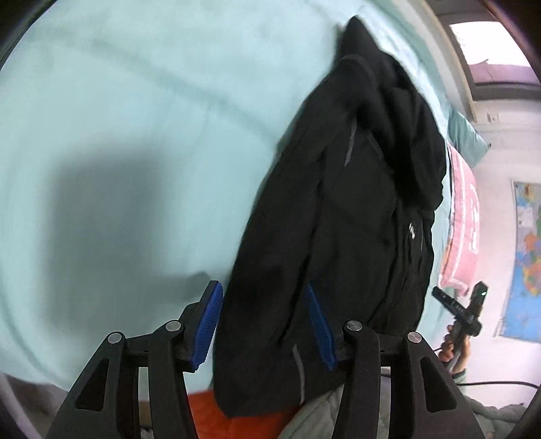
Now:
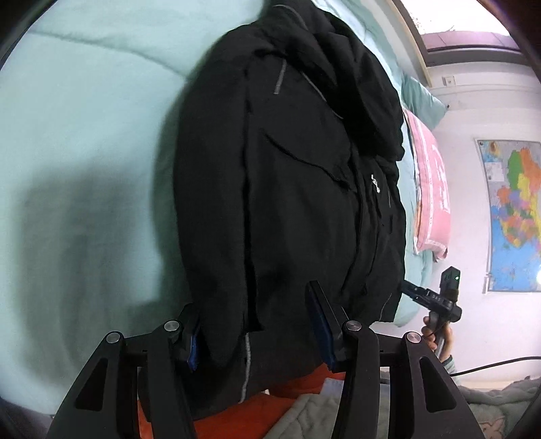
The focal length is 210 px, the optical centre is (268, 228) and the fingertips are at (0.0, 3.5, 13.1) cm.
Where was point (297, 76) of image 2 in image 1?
[363, 139]
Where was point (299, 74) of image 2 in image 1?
[365, 137]
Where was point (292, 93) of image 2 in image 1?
[358, 160]
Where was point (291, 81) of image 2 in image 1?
[358, 148]
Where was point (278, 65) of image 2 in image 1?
[349, 130]
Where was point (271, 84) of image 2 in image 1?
[342, 155]
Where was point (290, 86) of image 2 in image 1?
[357, 152]
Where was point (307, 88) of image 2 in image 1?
[369, 153]
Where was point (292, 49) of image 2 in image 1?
[363, 111]
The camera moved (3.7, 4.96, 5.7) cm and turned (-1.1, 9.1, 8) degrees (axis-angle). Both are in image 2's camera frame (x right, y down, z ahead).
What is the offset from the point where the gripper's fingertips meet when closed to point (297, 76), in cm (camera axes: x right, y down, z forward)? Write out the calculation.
Same point in image 1: (363, 139)
Lens distortion: too large to triangulate
Depth ≈ 18.2 cm
Right of the camera ≈ 3.2 cm
Down from the camera ≈ -16.5 cm
Offset = (right, down, depth) − fingertips = (3.2, -16.5, 18.2) − (0.0, 3.5, 13.1) = (3.2, -20.0, 5.1) cm
Between the fingers? no
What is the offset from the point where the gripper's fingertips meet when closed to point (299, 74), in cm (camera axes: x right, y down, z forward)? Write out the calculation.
Same point in image 1: (365, 137)
Lens distortion: too large to triangulate
Depth ≈ 18.6 cm
Right of the camera ≈ 3.5 cm
Down from the camera ≈ -17.2 cm
Offset = (right, down, depth) − fingertips = (3.5, -17.2, 18.6) − (0.0, 3.5, 13.1) = (3.5, -20.7, 5.5) cm
Between the fingers? no
